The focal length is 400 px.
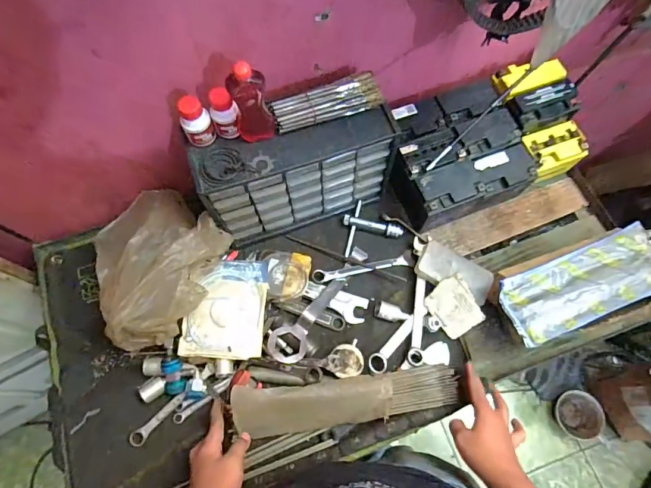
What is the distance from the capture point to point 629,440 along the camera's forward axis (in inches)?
49.16

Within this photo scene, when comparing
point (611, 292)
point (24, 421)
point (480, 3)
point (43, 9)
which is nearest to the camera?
point (43, 9)

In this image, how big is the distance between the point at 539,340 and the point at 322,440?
0.363m

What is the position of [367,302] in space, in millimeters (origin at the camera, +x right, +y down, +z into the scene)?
(73, 102, 697)

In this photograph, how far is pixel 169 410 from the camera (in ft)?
2.067

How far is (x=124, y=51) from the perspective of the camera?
49.3cm

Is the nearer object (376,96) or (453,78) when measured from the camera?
(376,96)

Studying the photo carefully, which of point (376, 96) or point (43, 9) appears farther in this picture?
point (376, 96)

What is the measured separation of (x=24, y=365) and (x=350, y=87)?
107.0 centimetres

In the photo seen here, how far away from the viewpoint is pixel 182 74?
547 mm

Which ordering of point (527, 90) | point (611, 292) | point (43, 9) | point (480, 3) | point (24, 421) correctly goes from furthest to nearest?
1. point (24, 421)
2. point (527, 90)
3. point (611, 292)
4. point (480, 3)
5. point (43, 9)

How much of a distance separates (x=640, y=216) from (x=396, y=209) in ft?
4.000

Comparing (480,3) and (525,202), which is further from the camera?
(525,202)

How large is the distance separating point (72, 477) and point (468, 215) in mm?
776

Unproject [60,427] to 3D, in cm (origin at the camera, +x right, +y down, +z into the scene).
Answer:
(-40.5, 28.1, 61.4)

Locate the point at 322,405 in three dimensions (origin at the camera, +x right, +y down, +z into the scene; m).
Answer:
(-0.004, 0.230, 0.569)

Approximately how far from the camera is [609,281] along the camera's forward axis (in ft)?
2.070

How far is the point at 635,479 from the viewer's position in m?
1.219

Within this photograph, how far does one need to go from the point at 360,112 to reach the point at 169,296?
0.378 m

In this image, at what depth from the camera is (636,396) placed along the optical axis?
1132 mm

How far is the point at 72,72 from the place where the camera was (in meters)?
0.485

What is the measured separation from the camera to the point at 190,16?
0.472 meters

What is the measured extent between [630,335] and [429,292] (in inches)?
42.38
